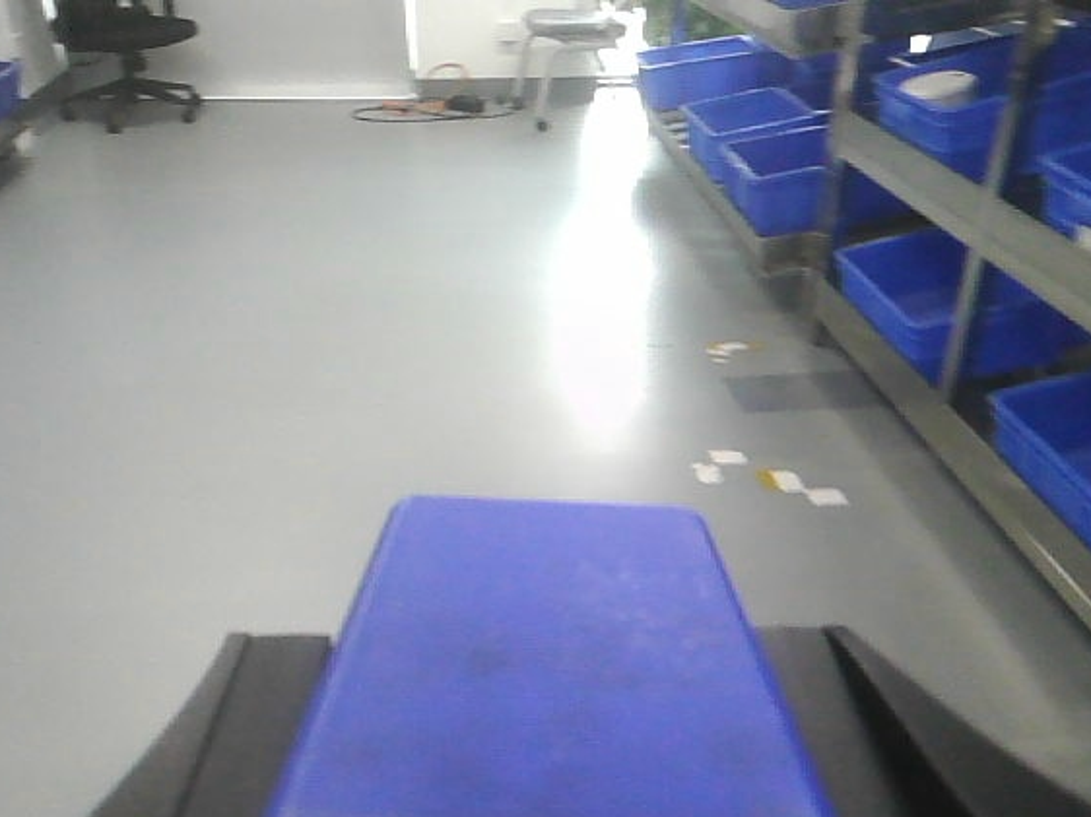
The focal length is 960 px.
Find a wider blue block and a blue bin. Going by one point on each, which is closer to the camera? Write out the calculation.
Wider blue block: at (548, 742), depth ≈ 8.0 cm
Blue bin: at (1078, 435), depth ≈ 167.2 cm
Compare the depths: 8.0 < 167.2
Answer: wider blue block
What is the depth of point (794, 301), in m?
2.610
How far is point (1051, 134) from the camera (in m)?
1.746
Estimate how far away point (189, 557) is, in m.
1.684
